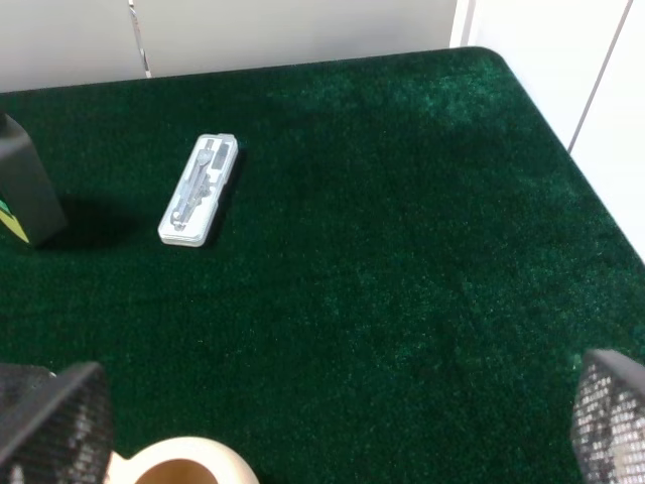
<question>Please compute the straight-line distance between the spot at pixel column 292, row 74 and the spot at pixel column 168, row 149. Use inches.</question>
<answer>Just about 6.7 in.</answer>
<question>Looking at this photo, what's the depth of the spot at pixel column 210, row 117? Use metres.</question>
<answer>0.605 m from the camera.</answer>
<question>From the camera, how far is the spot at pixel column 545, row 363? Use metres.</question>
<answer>Roughly 0.419 m from the viewpoint.</answer>
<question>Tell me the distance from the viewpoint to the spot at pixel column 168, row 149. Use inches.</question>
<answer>Close to 22.5 in.</answer>
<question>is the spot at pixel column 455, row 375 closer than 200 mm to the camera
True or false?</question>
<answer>False</answer>
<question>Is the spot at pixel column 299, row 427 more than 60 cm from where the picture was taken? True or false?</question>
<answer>False</answer>
